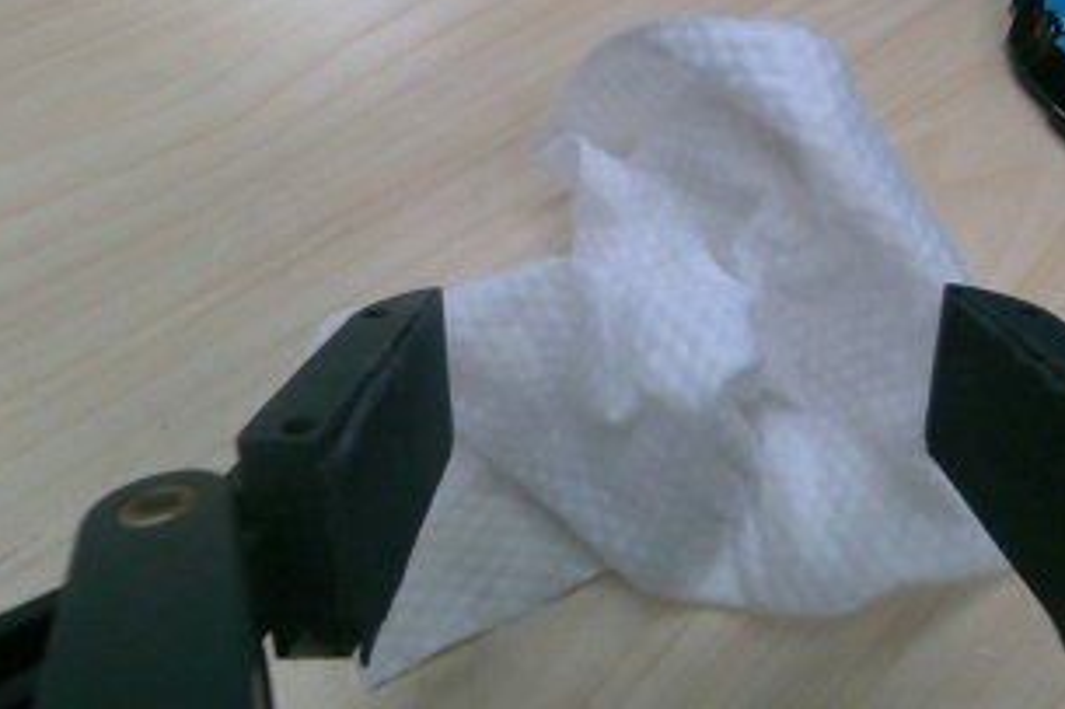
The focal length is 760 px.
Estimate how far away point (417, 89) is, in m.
0.180
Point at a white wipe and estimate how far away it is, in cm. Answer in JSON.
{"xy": [693, 361], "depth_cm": 11.0}
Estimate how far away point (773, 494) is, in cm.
13.3
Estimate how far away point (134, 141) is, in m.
0.164
